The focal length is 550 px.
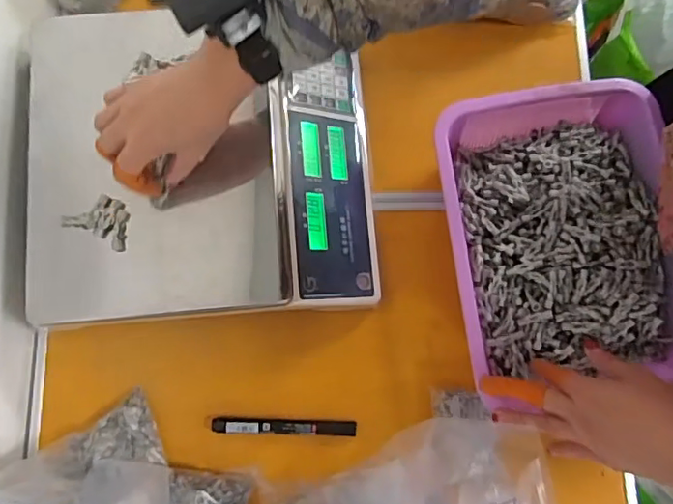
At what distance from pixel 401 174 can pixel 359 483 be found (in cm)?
32.1

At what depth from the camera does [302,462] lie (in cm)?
56.4

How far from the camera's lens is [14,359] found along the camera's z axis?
0.570m

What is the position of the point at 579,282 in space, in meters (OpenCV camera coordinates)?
(0.234, 0.029, 0.532)

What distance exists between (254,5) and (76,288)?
0.936 feet

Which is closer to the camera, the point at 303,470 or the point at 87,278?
the point at 87,278

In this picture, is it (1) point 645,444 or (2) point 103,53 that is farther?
(2) point 103,53

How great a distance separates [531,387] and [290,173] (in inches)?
11.40

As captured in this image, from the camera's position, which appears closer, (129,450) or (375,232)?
(129,450)

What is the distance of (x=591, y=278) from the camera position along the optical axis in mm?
528

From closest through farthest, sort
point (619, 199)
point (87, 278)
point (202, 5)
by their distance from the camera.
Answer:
1. point (202, 5)
2. point (87, 278)
3. point (619, 199)

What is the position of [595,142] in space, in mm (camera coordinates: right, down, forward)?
(264, -112, 559)

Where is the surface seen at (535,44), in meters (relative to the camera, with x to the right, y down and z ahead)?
(0.231, -0.241, 0.634)

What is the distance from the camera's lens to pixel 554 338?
525 mm

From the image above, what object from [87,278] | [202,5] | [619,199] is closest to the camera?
[202,5]

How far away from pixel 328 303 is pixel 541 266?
0.697 ft

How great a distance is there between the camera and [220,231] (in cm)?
49.8

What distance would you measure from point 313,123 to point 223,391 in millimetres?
290

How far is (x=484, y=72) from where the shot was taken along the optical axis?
643mm

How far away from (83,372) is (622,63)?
728 millimetres

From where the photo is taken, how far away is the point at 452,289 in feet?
1.953

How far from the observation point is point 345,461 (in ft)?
1.879

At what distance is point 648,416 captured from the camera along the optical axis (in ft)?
1.263
